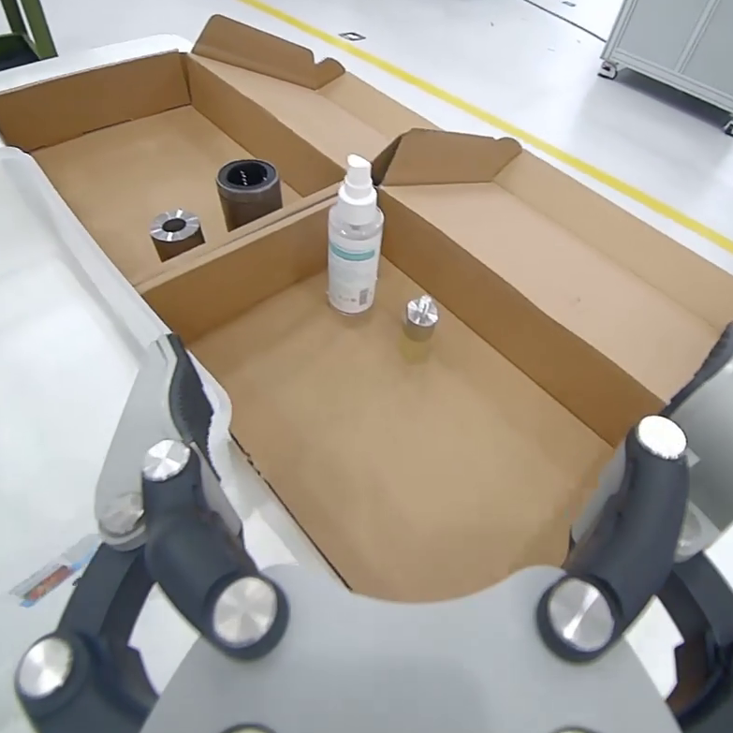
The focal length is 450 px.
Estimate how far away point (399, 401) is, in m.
0.338
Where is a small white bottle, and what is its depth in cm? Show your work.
Location: (355, 222)
Opposite edges: (329, 234), (381, 235)
Apparent size = √((381 − 329)² + (235 − 234)²) = 52 px
Physical size ≈ 3.7 cm
Distance = focal length × physical size ÷ apparent size = 450 × 3.7 ÷ 52 = 32.0 cm
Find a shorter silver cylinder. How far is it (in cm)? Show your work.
Location: (175, 232)
Opposite edges: (153, 241), (200, 220)
Apparent size = √((200 − 153)² + (241 − 220)²) = 51 px
Physical size ≈ 3.8 cm
Distance = focal length × physical size ÷ apparent size = 450 × 3.8 ÷ 51 = 33.5 cm
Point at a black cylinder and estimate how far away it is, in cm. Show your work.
Location: (250, 188)
Opposite edges: (220, 198), (280, 185)
Apparent size = √((280 − 220)² + (198 − 185)²) = 61 px
Physical size ≈ 4.8 cm
Distance = focal length × physical size ÷ apparent size = 450 × 4.8 ÷ 61 = 35.4 cm
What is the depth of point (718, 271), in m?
0.454
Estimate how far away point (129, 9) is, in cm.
222.4
